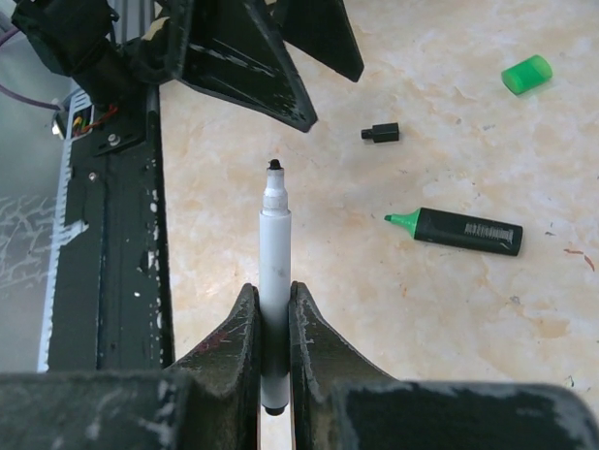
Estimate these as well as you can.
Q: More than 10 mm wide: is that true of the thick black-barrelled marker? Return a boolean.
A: true
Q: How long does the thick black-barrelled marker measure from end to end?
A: Best guess, 98 mm.
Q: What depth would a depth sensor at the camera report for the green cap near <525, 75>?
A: I'd estimate 356 mm.
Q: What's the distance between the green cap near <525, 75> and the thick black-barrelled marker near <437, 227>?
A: Around 165 mm, point to point.
